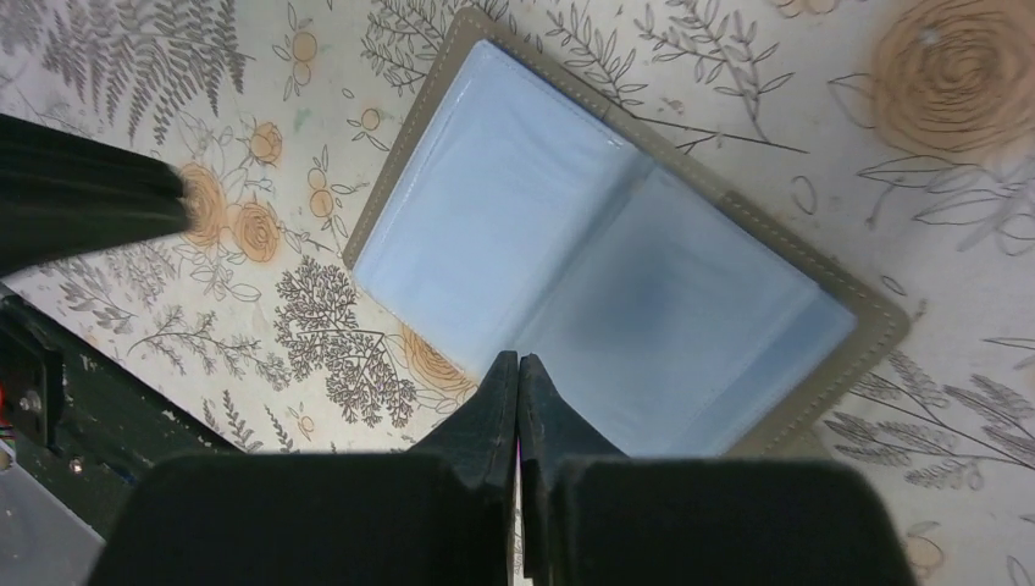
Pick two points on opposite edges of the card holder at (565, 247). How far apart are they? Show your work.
Real span ≈ 16.5 cm
Edges: (399, 136), (805, 430)
Apparent span = √((805 − 399)² + (430 − 136)²) = 501 px
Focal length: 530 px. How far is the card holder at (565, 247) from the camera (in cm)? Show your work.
Distance = focal length × real span / apparent span = 530 × 16.5 / 501 = 17.5 cm
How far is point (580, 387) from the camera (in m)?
0.17
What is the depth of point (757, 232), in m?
0.15
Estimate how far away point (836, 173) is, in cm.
13.9
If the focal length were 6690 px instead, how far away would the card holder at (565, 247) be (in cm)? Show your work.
Distance = focal length × real span / apparent span = 6690 × 16.5 / 501 = 220.3 cm
